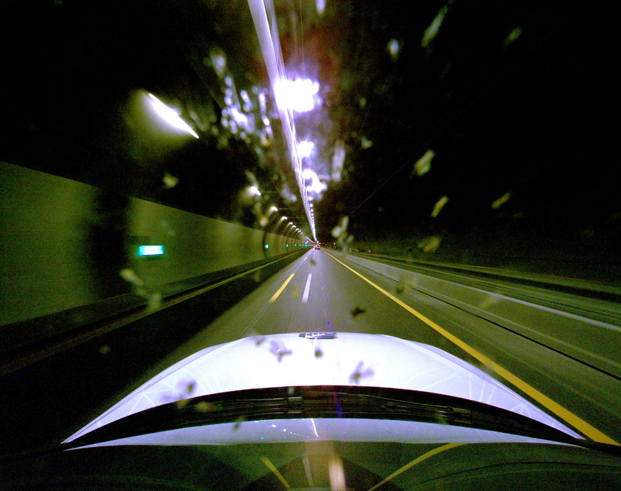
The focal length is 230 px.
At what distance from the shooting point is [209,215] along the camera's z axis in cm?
1265

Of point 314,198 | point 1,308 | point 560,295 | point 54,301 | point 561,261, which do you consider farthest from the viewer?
point 314,198

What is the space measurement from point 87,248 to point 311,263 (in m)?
14.4

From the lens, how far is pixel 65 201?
5461 millimetres

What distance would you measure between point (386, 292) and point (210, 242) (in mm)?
10318

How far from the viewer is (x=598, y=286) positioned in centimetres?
760

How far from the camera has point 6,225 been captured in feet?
14.8

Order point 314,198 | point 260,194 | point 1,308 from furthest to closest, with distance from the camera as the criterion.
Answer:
point 314,198, point 260,194, point 1,308

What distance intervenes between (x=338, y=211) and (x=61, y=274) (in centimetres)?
4084

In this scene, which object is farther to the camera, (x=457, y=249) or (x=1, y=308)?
(x=457, y=249)

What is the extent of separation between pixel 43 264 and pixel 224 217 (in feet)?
31.9

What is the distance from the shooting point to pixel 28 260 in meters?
4.84

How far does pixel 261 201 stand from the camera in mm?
19144

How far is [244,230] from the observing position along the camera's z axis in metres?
19.2

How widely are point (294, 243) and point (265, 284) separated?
178 ft

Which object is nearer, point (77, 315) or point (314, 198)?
point (77, 315)

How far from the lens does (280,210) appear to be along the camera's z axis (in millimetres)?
26454

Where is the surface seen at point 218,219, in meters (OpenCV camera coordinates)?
(-5.74, -1.43, 13.81)

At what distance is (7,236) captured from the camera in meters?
4.51

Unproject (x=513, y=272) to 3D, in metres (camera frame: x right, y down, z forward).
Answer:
(9.57, 1.34, 11.18)

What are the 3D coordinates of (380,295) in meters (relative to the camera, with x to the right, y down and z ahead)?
(1.95, 1.49, 6.91)

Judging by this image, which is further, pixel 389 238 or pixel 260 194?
pixel 389 238

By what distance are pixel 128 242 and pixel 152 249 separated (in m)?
1.09
